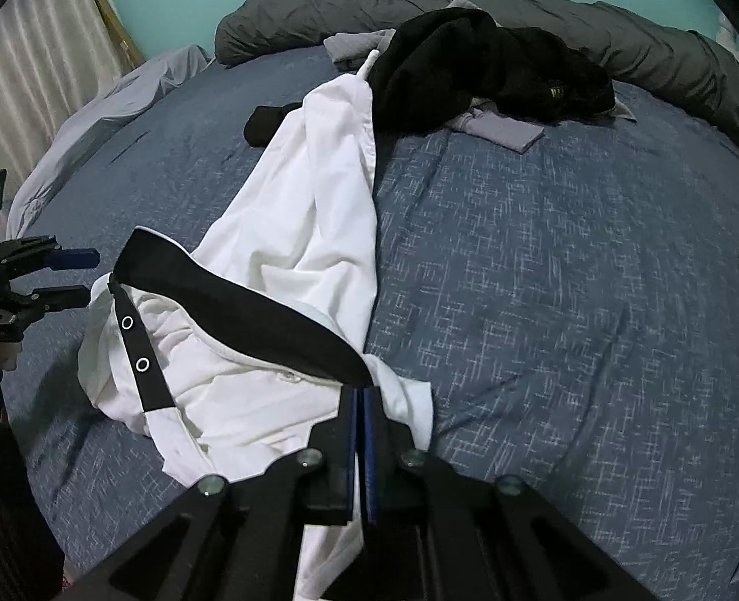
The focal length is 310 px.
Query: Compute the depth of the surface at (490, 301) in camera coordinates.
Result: 20.0 centimetres
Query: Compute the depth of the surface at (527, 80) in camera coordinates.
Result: 28.6 centimetres
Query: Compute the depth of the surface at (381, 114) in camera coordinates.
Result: 28.6 centimetres
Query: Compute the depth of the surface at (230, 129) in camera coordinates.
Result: 42.8 centimetres
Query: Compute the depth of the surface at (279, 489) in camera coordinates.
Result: 6.1 centimetres
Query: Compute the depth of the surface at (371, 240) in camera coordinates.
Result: 22.1 centimetres
